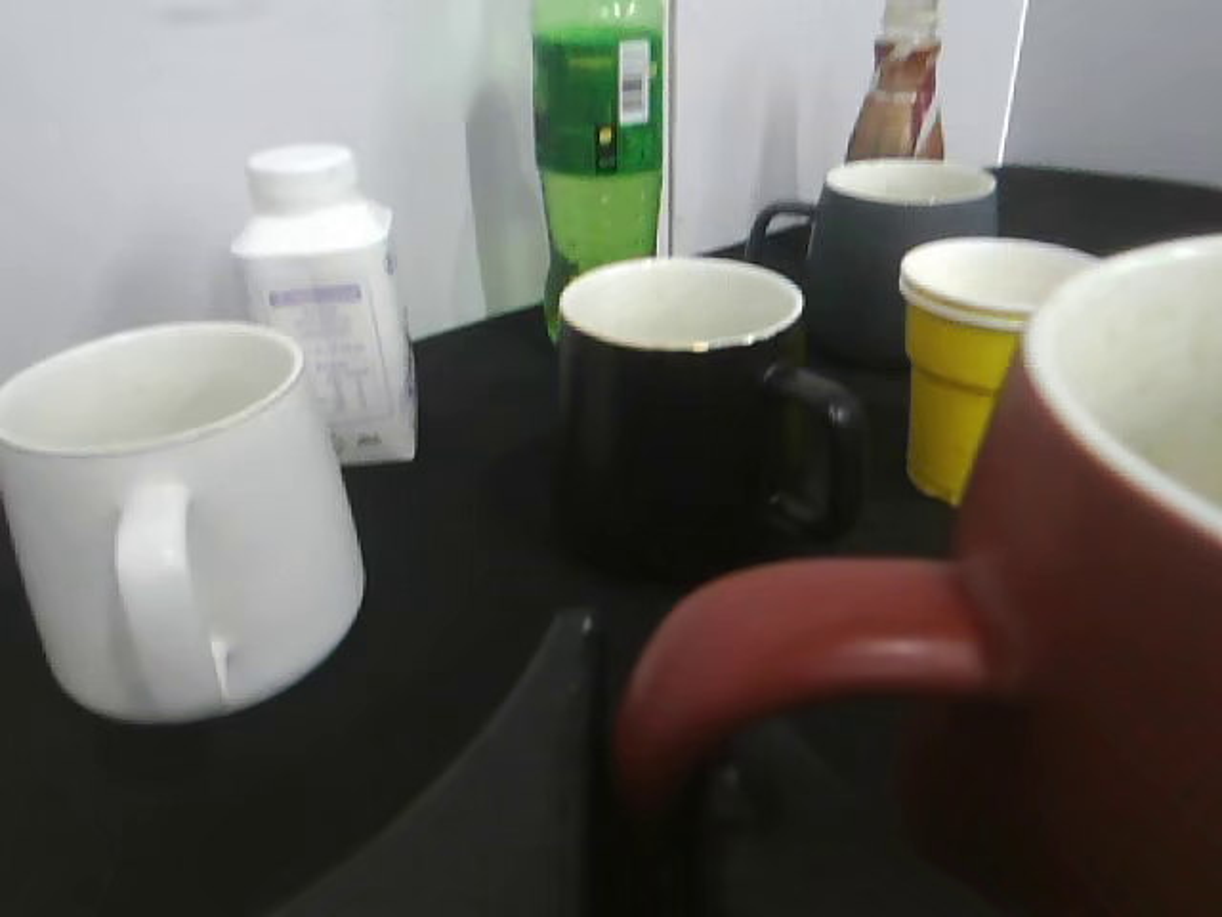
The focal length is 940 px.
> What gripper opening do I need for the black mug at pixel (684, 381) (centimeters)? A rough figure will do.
Roughly 10 cm
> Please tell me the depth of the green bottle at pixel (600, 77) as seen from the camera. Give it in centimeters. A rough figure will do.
Roughly 42 cm
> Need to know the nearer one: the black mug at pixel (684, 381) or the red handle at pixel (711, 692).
The red handle
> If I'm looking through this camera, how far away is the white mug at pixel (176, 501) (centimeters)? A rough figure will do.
Roughly 22 cm
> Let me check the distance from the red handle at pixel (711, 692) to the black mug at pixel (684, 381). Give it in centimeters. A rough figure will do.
Roughly 21 cm
